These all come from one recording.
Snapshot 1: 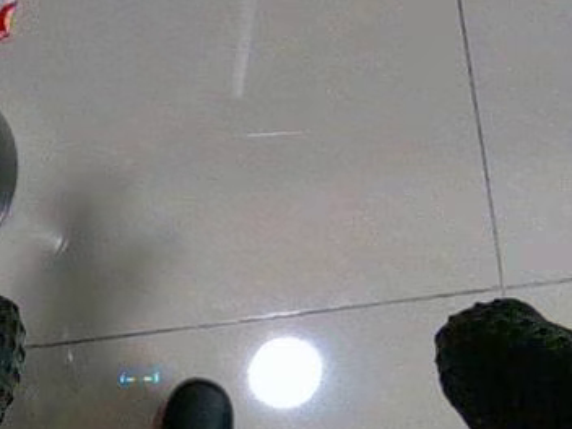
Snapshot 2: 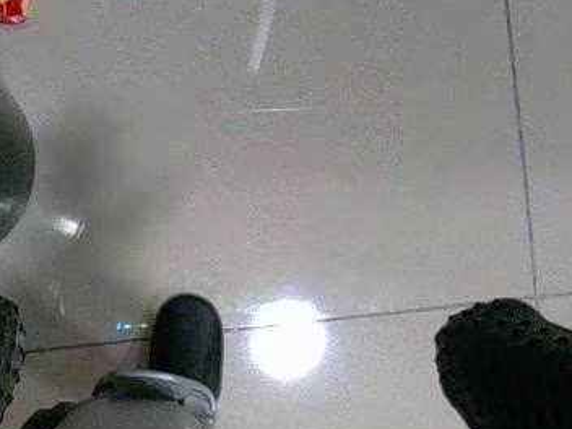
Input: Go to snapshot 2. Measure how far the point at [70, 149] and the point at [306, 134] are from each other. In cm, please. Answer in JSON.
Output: {"result_cm": 22.4}
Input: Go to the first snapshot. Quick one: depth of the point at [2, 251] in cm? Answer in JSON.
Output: {"result_cm": 61.9}
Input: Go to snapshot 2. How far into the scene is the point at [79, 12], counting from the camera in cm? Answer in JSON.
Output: {"result_cm": 61.5}
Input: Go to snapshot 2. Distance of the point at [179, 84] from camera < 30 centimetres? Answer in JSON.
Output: {"result": false}
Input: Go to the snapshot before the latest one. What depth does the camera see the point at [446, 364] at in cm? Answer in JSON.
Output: {"result_cm": 10.8}
